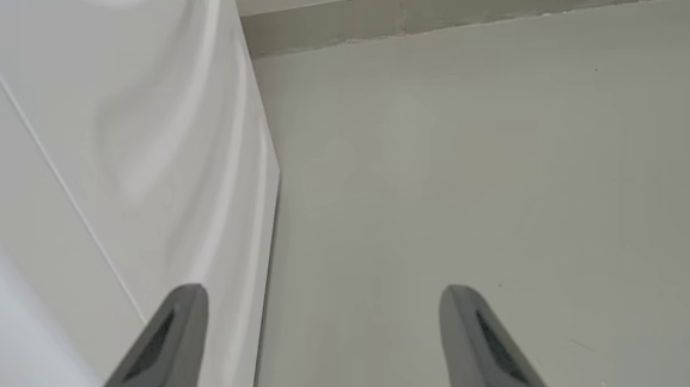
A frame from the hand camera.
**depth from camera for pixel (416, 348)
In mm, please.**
I'd estimate 511mm.

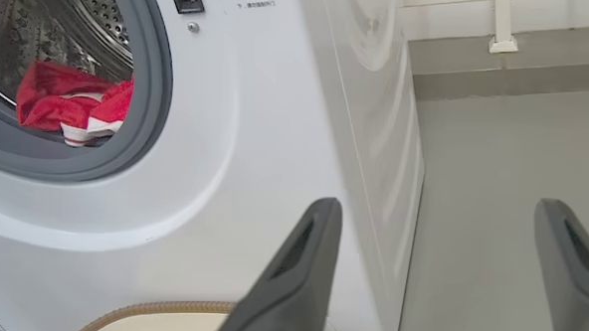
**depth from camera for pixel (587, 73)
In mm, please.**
I'd estimate 985mm.

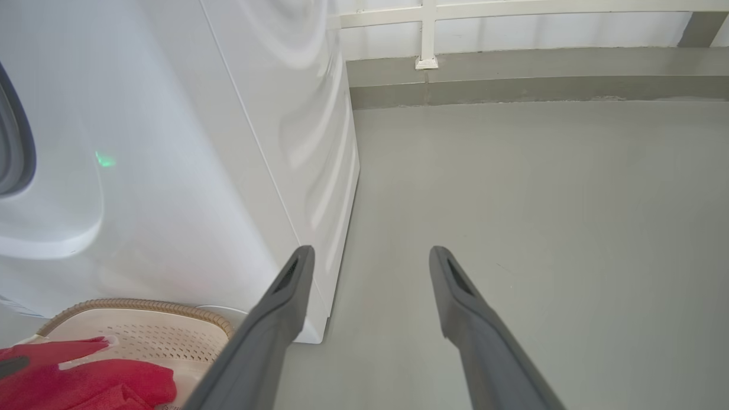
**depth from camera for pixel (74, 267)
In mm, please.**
I'd estimate 316mm.

